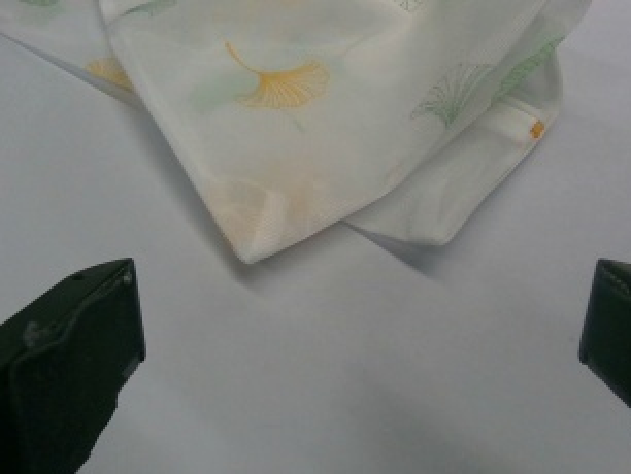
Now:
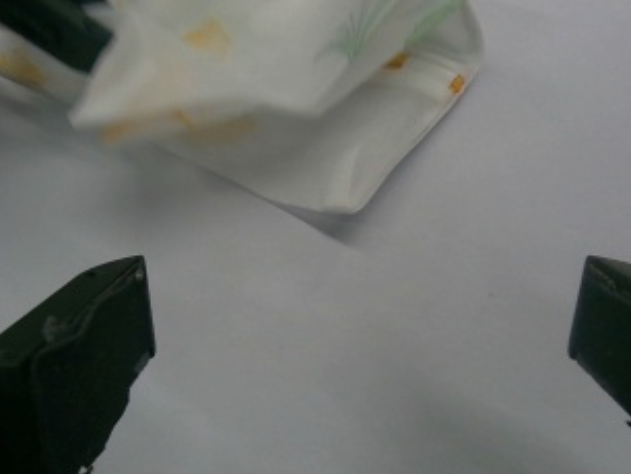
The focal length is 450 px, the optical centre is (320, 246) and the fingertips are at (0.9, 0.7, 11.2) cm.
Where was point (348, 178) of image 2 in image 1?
[436, 211]
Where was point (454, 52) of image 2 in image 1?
[535, 98]
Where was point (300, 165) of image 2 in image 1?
[387, 195]
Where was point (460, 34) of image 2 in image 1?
[541, 82]
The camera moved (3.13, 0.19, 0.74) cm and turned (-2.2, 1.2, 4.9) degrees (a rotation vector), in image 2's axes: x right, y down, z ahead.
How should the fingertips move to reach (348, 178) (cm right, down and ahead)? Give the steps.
Same point in image 1: (436, 211)
Lens distortion: small
Corrected for the turn = (436, 211) rotated by (2.2, -1.2, -4.9) degrees = (422, 184)
Parallax in x = 422 - 348 = 74 px
Pixels from centre = 422 - 320 = 102 px
Depth = (focal length * move right - pixels from centre * move ahead) / parallax = (450 * 3.13 - 102 * 0.74) / 74 = (1408.5 - 75.48) / 74 = 1333.02 / 74 = 18.0 cm
Right of the camera = (x - centre x) * depth / focal length = (348 - 320) * 18.0 / 450 = 1.1 cm
Down from the camera = (y - centre y) * depth / focal length = (178 - 246) * 18.0 / 450 = -2.7 cm
From the fingertips = (right, down, depth) - fingertips = (1.1, -2.7, 18.0) - (0.9, 0.7, 11.2) = (0.2, -3.4, 6.8) cm
Is that point where the fingertips would close? no
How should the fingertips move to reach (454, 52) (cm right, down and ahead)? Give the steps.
Same point in image 1: (535, 98)
Lens distortion: small
Corrected for the turn = (535, 98) rotated by (2.2, -1.2, -4.9) degrees = (512, 63)
Parallax in x = 512 - 454 = 58 px
Pixels from centre = 512 - 320 = 192 px
Depth = (focal length * move right - pixels from centre * move ahead) / parallax = (450 * 3.13 - 192 * 0.74) / 58 = (1408.5 - 142.08) / 58 = 1266.42 / 58 = 21.8 cm
Right of the camera = (x - centre x) * depth / focal length = (454 - 320) * 21.8 / 450 = 6.5 cm
Down from the camera = (y - centre y) * depth / focal length = (52 - 246) * 21.8 / 450 = -9.4 cm
From the fingertips = (right, down, depth) - fingertips = (6.5, -9.4, 21.8) - (0.9, 0.7, 11.2) = (5.6, -10.1, 10.6) cm
Is that point where the fingertips would close? no
